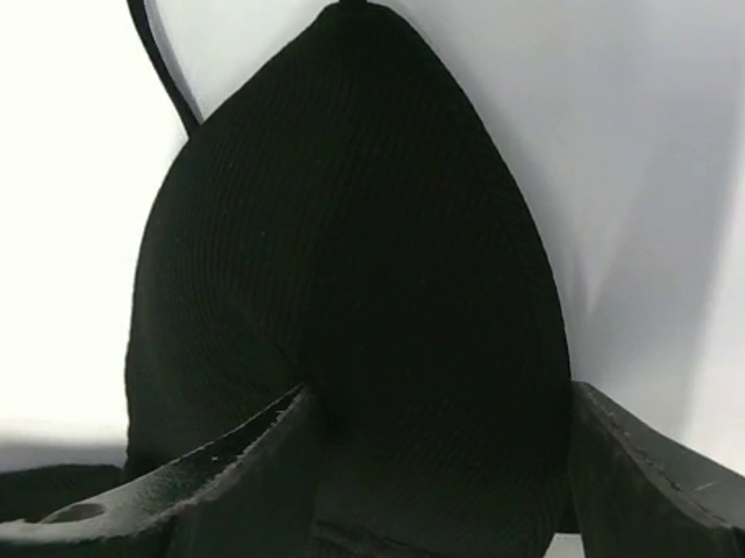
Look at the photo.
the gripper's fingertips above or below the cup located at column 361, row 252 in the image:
below
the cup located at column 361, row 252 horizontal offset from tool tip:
left by 1.7 cm
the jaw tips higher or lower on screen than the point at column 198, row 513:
higher
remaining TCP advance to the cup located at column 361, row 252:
1.4 cm
